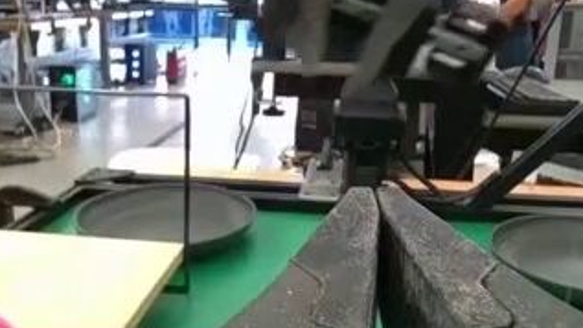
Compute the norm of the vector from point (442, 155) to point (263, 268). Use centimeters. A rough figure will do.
roughly 58 cm
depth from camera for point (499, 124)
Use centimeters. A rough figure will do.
roughly 105 cm
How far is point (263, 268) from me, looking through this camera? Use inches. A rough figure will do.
roughly 24 in
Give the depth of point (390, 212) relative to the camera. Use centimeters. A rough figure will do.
roughly 9 cm
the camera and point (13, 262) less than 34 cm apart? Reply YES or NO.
NO
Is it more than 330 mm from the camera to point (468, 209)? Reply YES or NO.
YES
